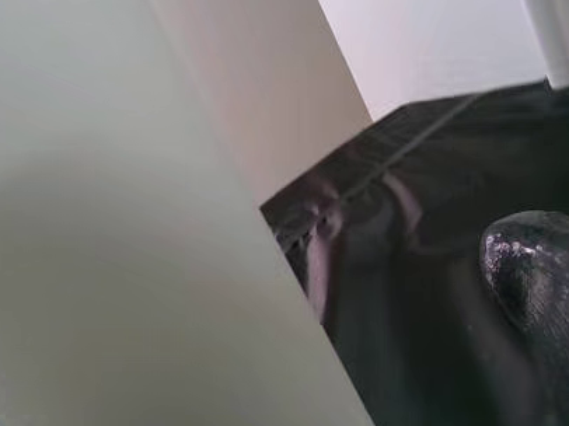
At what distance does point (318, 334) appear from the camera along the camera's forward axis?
78 mm

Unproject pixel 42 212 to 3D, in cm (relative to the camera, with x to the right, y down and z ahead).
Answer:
(-2.6, 0.0, 6.1)

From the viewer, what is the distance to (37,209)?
0.06 m

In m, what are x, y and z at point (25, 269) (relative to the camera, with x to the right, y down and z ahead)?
(-0.030, 0.007, 0.066)

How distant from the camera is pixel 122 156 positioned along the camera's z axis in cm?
6.2

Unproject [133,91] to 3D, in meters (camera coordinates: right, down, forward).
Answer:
(-0.017, -0.013, 0.062)

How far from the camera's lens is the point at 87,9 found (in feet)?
0.19

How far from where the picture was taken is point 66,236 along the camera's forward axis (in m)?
0.06

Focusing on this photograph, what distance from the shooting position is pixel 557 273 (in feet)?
0.25

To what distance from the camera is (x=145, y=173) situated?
0.06 meters

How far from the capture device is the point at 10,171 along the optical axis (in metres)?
0.06

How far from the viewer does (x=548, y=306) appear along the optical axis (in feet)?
0.26
